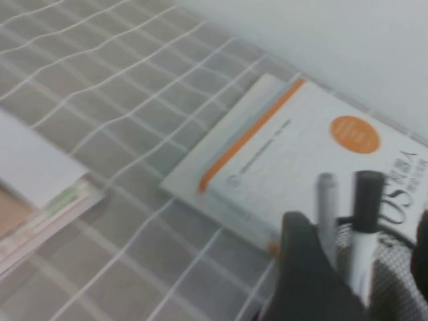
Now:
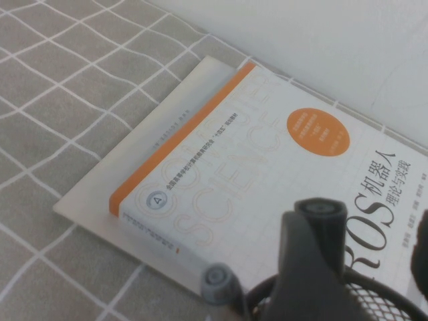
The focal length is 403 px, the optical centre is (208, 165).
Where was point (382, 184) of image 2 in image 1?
[405, 176]
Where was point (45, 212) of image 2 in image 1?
[154, 187]
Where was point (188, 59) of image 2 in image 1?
[250, 75]
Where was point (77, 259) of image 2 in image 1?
[178, 220]
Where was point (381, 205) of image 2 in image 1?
[402, 192]
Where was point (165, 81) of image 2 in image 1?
[232, 94]
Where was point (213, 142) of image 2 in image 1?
[273, 140]
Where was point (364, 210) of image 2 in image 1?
[389, 195]
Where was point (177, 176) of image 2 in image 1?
[247, 165]
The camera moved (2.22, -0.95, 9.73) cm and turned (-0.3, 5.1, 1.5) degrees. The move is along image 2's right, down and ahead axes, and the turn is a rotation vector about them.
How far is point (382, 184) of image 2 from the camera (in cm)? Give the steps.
In image 1: (405, 176)
Lens distortion: small
Corrected for the turn = (405, 176) rotated by (0.3, -5.1, -1.5) degrees = (362, 169)
Shift in x = 362 - 382 = -20 px
Pixels from centre = 362 - 208 = 154 px
Depth = (focal length * move right - pixels from centre * move ahead) / shift = (403 * 2.22 - 154 * 9.73) / (-20) = (894.66 - 1498.42) / (-20) = -603.76 / (-20) = 30.2 cm
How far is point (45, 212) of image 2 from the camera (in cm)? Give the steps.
In image 1: (154, 187)
Lens distortion: small
Corrected for the turn = (154, 187) rotated by (0.3, -5.1, -1.5) degrees = (118, 187)
Shift in x = 118 - 45 = 73 px
Pixels from centre = 118 - 208 = -90 px
Depth = (focal length * move right - pixels from centre * move ahead) / shift = (403 * 2.22 - (-90) * 9.73) / 73 = (894.66 - (-875.7)) / 73 = 1770.36 / 73 = 24.3 cm
